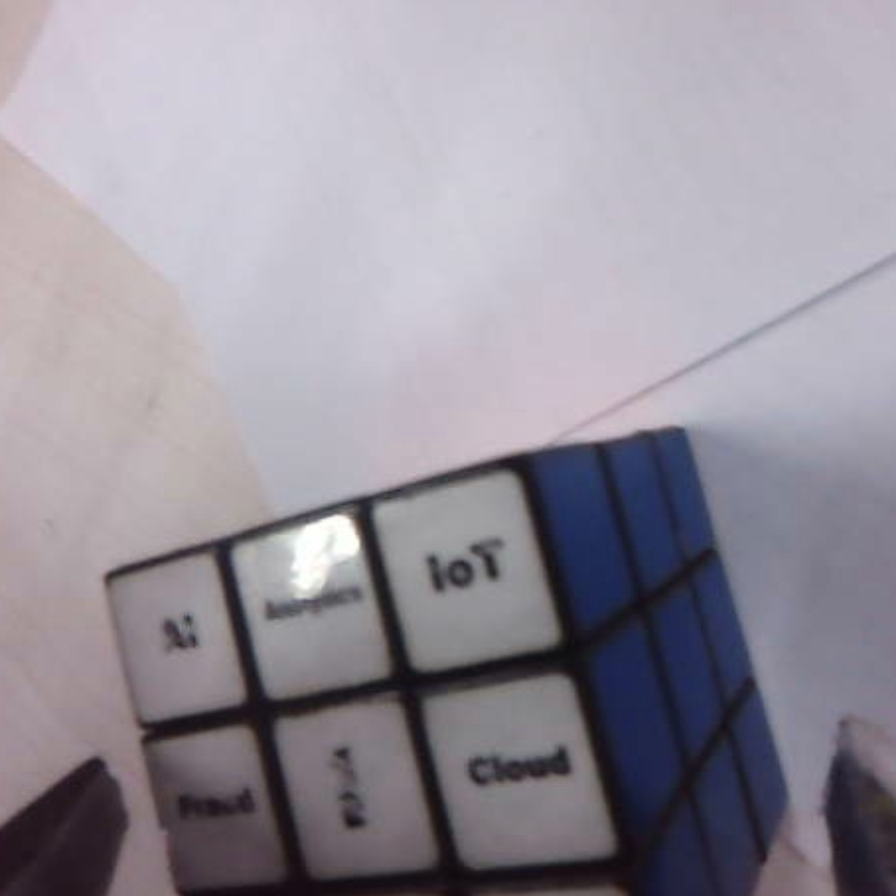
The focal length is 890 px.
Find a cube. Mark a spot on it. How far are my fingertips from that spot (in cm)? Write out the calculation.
Where the fingertips would meet: pixel (470, 770), depth ≈ 9.6 cm
Cube: pixel (447, 709), depth ≈ 8.6 cm
Forward = object depth - fingertip depth = 8.6 - 9.6 = -1.0 cm
Right of the fingertips ≈ -0.1 cm
Down from the fingertips ≈ -0.9 cm
Straight-line distance = √(forward² + right² + down²) = √((-1.0)² + (-0.1)² + (-0.9)²) = 1.3 cm
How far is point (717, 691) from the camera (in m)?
0.115
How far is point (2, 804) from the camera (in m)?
0.204
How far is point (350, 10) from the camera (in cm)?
15.8
